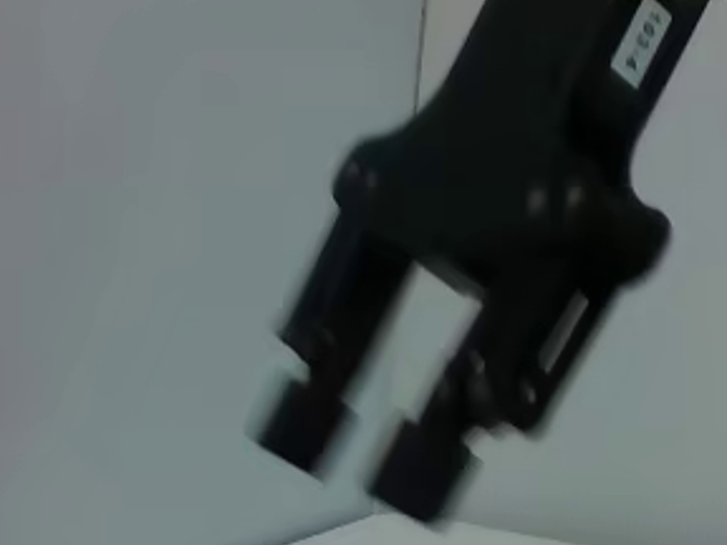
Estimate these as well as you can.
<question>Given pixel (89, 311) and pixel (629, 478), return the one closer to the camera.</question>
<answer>pixel (89, 311)</answer>
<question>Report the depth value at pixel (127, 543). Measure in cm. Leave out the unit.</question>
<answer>69.9</answer>
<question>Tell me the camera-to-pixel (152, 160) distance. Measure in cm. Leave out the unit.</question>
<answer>68.4</answer>
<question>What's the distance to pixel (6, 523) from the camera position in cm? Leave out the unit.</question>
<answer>62.0</answer>
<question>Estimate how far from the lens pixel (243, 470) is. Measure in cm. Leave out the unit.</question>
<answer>78.7</answer>
